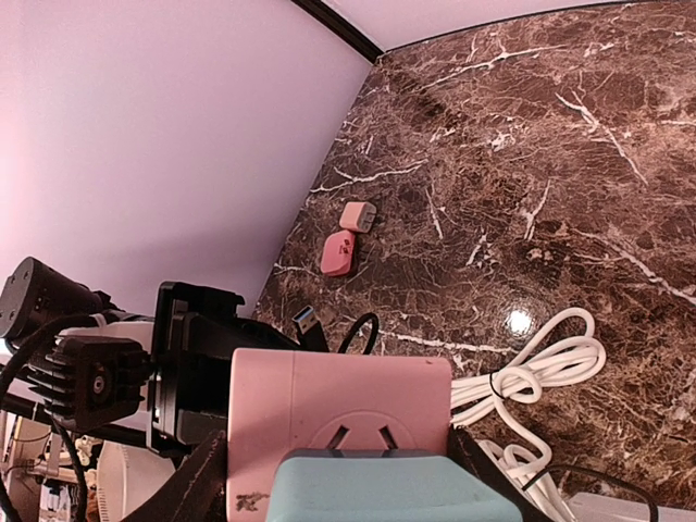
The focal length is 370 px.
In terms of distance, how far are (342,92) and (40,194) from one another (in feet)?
2.12

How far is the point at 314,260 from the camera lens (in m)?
0.62

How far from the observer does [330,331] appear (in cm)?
52.4

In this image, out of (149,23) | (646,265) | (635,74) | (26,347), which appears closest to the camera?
(26,347)

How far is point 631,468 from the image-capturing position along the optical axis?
0.623 ft

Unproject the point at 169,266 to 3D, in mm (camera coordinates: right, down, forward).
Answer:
(-319, 9, 655)

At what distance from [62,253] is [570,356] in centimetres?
73.9

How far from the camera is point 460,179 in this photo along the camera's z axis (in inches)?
17.25

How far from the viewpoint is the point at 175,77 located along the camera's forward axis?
1.920 feet

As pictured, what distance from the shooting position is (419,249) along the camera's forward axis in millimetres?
450

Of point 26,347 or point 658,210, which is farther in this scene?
point 658,210

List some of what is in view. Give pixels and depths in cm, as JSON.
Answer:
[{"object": "teal plug", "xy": [381, 489], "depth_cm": 6.3}, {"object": "cube", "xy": [326, 392], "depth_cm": 9.1}]

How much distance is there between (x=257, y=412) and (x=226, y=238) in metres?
0.65

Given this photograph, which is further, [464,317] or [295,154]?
[295,154]

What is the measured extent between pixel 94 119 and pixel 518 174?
0.67m

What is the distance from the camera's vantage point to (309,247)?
25.75 inches

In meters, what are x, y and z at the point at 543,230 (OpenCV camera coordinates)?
(0.203, -0.032, 0.330)

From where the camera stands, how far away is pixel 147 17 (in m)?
0.53
